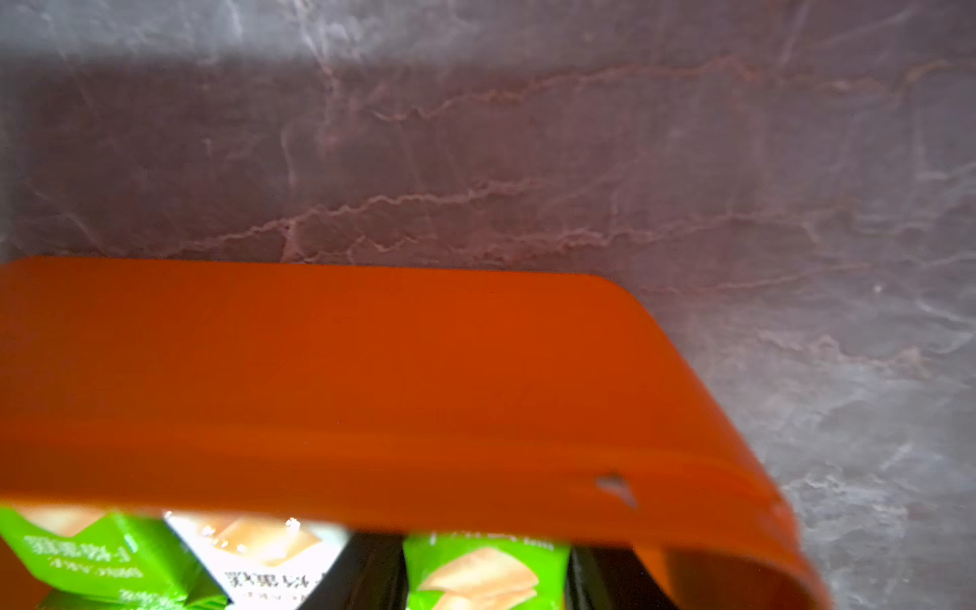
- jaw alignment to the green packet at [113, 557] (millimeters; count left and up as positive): 98, -10
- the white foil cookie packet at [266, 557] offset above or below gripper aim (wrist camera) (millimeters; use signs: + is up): -5
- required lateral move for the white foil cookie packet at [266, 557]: left
